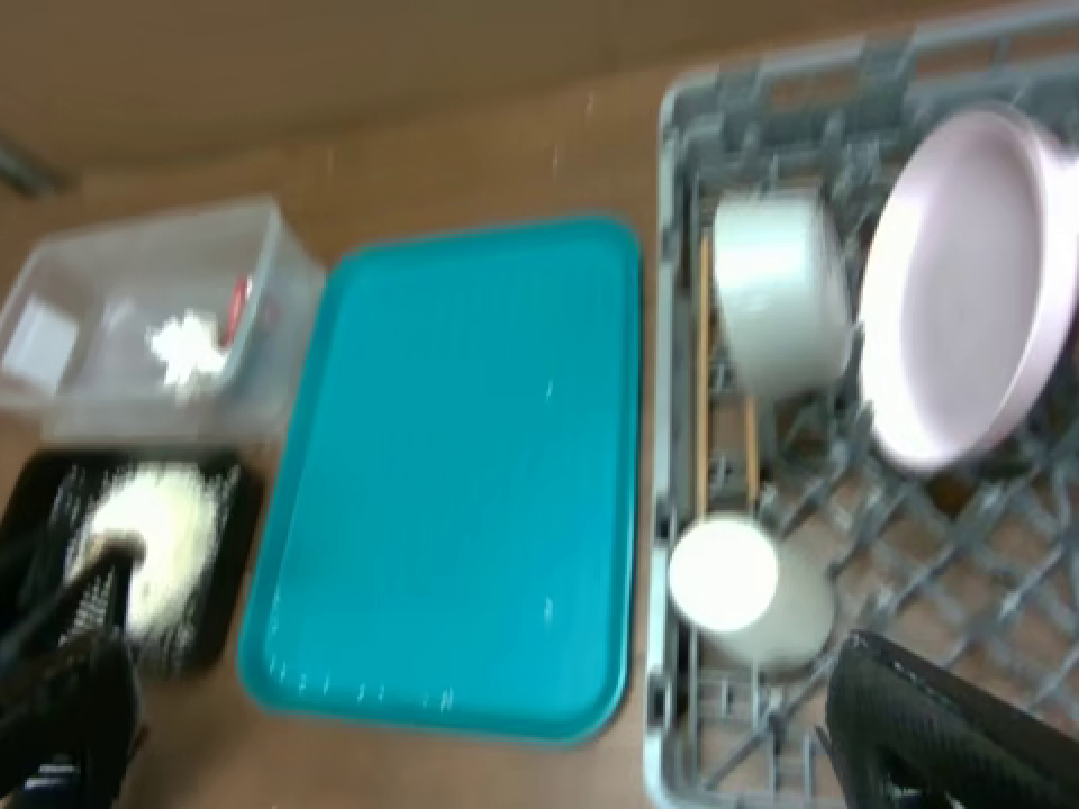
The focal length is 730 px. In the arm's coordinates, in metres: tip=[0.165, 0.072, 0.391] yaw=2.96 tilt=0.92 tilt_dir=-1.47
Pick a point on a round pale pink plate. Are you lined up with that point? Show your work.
Round pale pink plate: pixel (972, 268)
Going straight down, the gripper lands at: (710, 729)
Error right in the picture ~ 0.171 m
Error up in the picture ~ 0.225 m
Picture right, in the arm's axes = (cos(yaw), sin(yaw)) = (cos(2.96), sin(2.96)) = (-0.984, 0.181)
Picture up, in the arm's axes = (-sin(yaw), cos(yaw)) = (-0.181, -0.984)
Move = error right * picture right + error up * picture up = 0.171 * (-0.984, 0.181) + 0.225 * (-0.181, -0.984) = (-0.209, -0.190) m
Goal = tip + move = (0.165, 0.072) + (-0.209, -0.190) = (-0.044, -0.118) m
Length of the move = sqrt((-0.209)**2 + (-0.190)**2) = 0.282 m
Lined up (within 0.02 m)? 0.282 >= 0.02, so no
